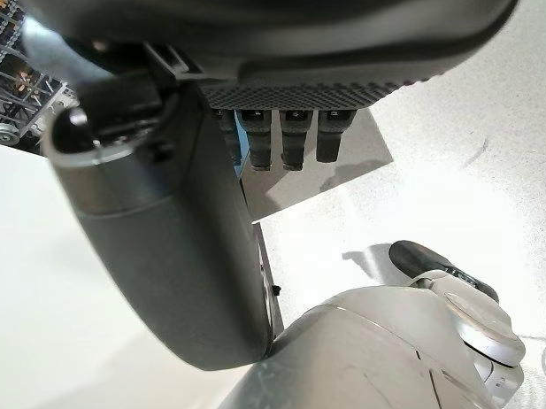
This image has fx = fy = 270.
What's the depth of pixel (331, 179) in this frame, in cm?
Around 74.3 centimetres
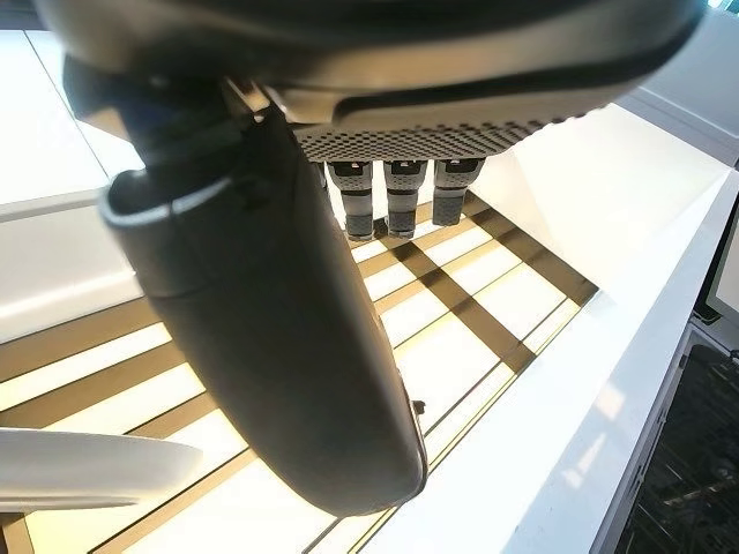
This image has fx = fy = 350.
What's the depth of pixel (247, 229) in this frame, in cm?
Around 5.3 centimetres
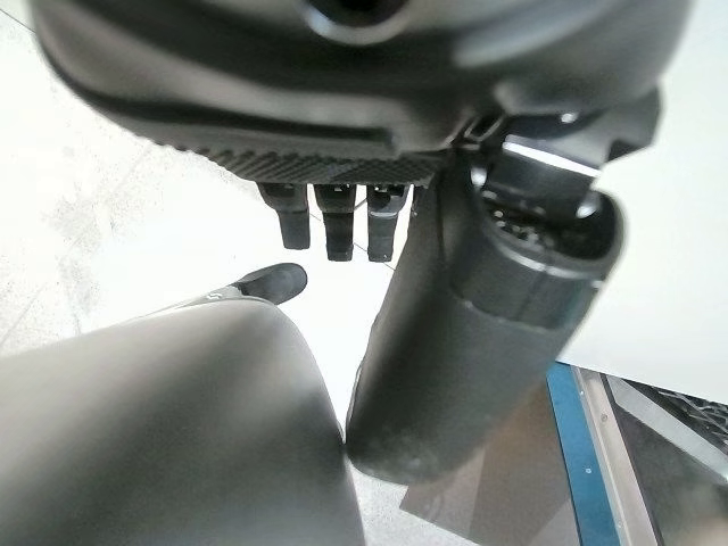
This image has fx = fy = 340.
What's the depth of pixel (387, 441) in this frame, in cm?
Around 7.8 centimetres
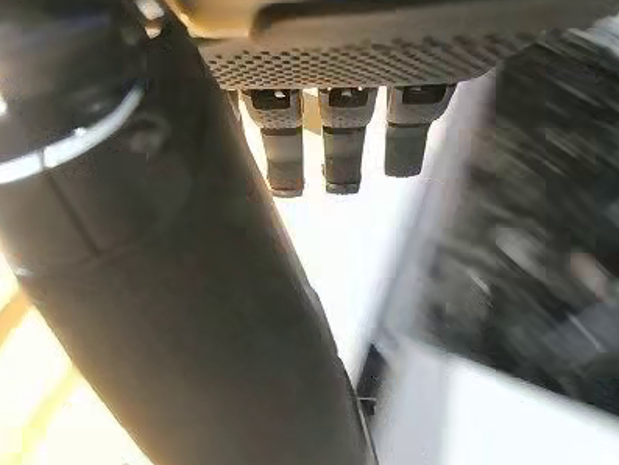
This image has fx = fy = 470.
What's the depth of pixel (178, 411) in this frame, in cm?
Around 6.5 centimetres
